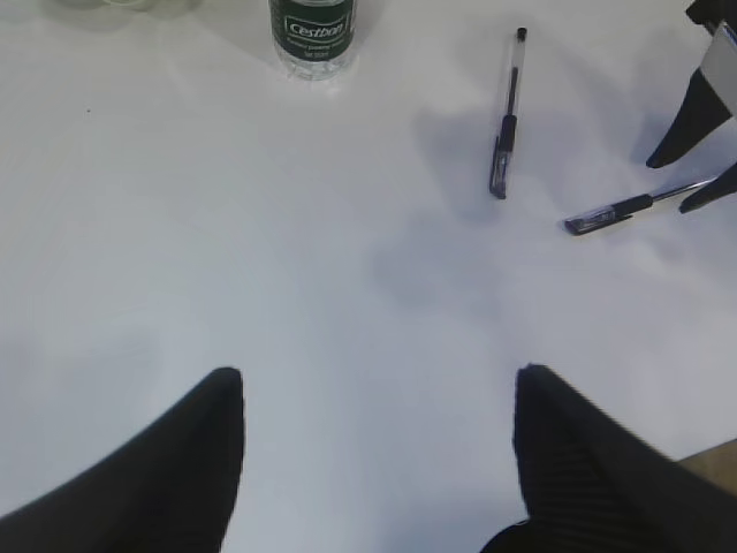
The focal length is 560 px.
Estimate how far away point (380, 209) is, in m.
0.398
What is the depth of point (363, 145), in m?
0.413
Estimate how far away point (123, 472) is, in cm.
7.9
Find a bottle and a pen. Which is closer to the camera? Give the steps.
Bottle: pixel (313, 29), depth ≈ 37.2 cm
Pen: pixel (504, 138), depth ≈ 41.7 cm
Depths: 37.2 < 41.7
Closer: bottle
